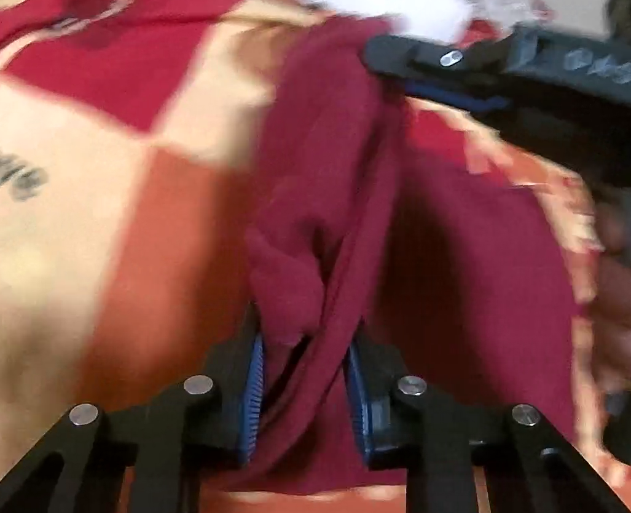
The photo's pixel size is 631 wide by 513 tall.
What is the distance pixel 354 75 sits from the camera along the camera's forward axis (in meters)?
0.136

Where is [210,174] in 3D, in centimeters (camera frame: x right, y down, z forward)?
(-6.2, -4.8, 21.3)

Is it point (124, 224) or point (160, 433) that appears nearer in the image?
point (160, 433)

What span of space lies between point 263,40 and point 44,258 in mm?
268

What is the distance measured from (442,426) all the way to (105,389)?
140 mm

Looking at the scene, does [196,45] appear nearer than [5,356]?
No

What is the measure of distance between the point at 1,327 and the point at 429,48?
208 mm

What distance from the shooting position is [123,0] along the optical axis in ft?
0.943

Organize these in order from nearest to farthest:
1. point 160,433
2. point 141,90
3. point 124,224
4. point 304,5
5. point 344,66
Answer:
point 160,433, point 344,66, point 124,224, point 141,90, point 304,5

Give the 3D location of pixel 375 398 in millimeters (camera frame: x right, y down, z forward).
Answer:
(14, 33, 83)

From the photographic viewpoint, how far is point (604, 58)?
0.067 metres

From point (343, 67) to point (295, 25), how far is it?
25.0 cm

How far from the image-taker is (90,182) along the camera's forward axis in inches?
6.84

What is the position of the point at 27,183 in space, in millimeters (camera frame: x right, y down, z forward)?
(-149, -35, 152)

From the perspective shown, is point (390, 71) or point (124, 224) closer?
point (390, 71)

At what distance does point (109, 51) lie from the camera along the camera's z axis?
0.745ft

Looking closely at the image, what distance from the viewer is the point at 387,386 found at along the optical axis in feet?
0.283

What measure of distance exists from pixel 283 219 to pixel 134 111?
150 millimetres

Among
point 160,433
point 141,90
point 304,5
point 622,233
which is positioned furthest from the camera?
point 304,5

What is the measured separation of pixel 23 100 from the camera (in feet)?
0.530

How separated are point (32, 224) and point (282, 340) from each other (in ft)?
0.462

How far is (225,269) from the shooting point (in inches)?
7.85

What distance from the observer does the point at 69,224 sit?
16.0cm
